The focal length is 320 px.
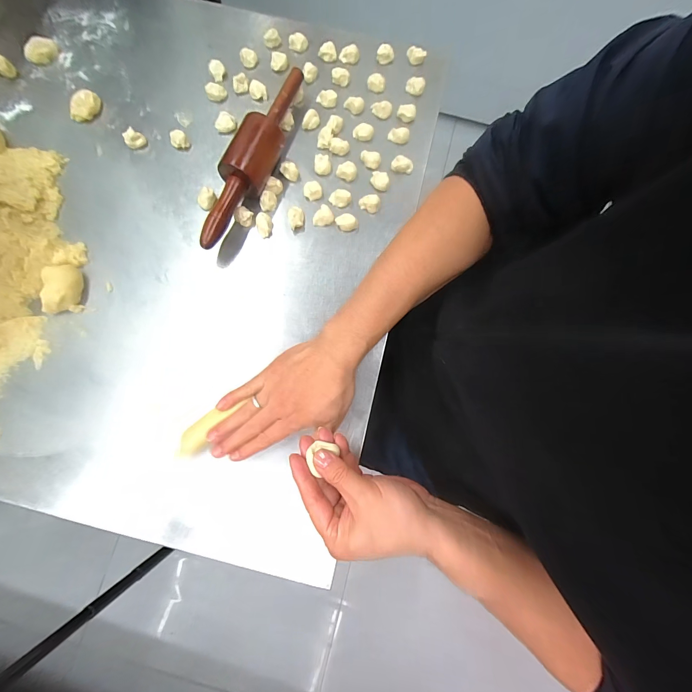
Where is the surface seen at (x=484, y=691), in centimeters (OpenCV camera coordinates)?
(47.0, 117.0, 107.7)

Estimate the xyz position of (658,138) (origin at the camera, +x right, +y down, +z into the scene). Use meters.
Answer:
(0.215, -0.143, 0.218)

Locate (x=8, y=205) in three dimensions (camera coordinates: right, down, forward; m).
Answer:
(-0.442, -0.184, 0.415)

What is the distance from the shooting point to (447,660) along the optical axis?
1.10 m

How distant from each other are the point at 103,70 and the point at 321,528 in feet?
2.42

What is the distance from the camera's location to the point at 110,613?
1046 millimetres

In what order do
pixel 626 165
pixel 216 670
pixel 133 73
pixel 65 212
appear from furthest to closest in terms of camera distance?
pixel 216 670
pixel 133 73
pixel 65 212
pixel 626 165

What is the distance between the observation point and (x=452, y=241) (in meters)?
0.32

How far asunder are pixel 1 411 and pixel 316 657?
1334mm

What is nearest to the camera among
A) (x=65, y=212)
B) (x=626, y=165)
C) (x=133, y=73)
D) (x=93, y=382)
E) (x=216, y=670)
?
(x=626, y=165)

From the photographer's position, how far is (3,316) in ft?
1.35

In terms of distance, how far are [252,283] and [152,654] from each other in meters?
1.31

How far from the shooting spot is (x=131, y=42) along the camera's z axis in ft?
1.71

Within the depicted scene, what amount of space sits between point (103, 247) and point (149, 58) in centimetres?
34.6

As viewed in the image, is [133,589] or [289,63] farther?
[133,589]

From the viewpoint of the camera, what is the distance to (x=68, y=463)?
0.38 meters

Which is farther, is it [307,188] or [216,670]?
[216,670]

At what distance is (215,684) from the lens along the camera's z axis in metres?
1.01

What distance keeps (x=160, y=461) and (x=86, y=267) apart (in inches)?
11.19

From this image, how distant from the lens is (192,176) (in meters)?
0.47

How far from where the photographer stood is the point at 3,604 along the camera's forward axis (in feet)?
3.46

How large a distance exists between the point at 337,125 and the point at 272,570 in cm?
60.5

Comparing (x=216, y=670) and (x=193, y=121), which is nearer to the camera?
(x=193, y=121)
